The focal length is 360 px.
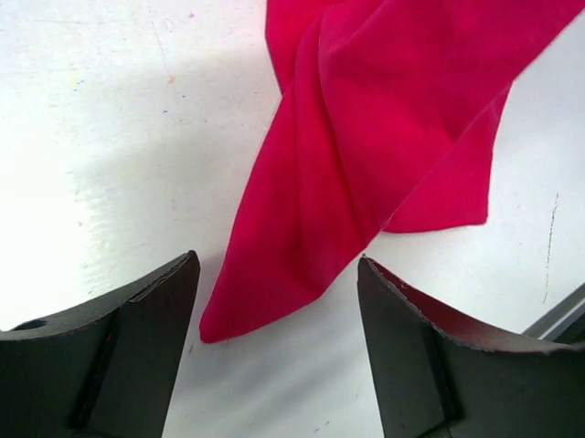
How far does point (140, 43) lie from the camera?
0.19m

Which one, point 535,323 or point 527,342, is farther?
point 535,323

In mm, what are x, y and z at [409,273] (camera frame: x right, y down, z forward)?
(80, 35, 243)

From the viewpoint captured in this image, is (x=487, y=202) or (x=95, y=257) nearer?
(x=95, y=257)

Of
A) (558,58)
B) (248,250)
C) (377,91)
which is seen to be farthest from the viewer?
(558,58)

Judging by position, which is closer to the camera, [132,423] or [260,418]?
[132,423]

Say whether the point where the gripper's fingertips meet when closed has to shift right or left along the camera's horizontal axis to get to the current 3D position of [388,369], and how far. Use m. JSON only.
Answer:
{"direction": "right", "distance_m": 0.034}

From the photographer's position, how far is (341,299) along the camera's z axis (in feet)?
0.72

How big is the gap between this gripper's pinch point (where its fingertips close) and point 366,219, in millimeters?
70

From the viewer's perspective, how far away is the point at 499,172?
28.9cm

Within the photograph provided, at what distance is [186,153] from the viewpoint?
192 mm

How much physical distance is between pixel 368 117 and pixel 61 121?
148mm

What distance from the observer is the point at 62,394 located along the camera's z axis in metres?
0.06

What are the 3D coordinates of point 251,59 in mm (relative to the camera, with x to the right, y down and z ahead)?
(-24, -97, 213)

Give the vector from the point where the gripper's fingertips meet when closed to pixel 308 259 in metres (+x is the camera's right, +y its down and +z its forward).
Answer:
(0.016, 0.004, 0.053)

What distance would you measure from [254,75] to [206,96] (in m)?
0.03

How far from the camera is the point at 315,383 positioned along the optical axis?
0.21m

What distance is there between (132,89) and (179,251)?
88 mm

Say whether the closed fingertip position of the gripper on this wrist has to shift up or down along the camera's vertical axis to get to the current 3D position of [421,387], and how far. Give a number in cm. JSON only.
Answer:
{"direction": "down", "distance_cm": 1.8}

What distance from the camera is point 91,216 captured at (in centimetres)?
17.2

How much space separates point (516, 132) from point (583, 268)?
0.14 metres

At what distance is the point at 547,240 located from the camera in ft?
1.00

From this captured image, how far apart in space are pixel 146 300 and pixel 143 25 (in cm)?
16.2

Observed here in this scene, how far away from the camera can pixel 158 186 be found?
0.18 metres

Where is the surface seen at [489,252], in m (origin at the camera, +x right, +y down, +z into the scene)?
(0.154, 0.024, 0.275)

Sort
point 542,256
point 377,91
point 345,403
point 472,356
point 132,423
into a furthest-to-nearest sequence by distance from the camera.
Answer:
point 542,256 > point 345,403 > point 377,91 > point 132,423 > point 472,356

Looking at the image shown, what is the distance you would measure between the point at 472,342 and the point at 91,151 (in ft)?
0.59
